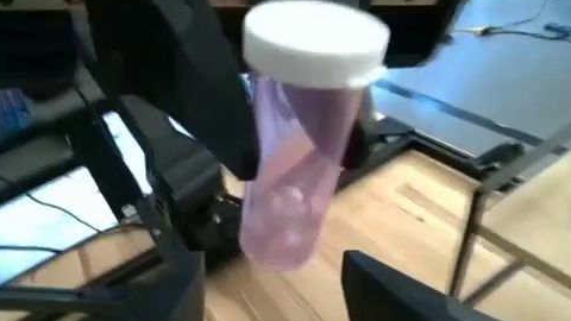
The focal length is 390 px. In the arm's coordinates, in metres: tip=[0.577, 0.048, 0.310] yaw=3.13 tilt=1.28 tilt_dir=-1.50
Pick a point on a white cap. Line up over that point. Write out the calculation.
White cap: pixel (328, 56)
Going straight down, the gripper lands at: (280, 265)
Offset right in the picture ≈ 0.020 m
Offset up in the picture ≈ -0.002 m
Picture right, in the arm's axes = (cos(yaw), sin(yaw)) = (cos(3.13), sin(3.13)) = (-1.000, 0.012)
Picture up, in the arm's axes = (-sin(yaw), cos(yaw)) = (-0.012, -1.000)
Move = offset right × picture right + offset up × picture up = 0.020 × (-1.000, 0.012) + (-0.002) × (-0.012, -1.000) = (-0.020, 0.002) m
Goal = tip + move = (0.577, 0.048) + (-0.020, 0.002) = (0.557, 0.050) m
Length of the move = √((-0.020)² + 0.002²) = 0.02010 m
Already lined up (within 0.02 m)? 0.02010 ≥ 0.02, so no
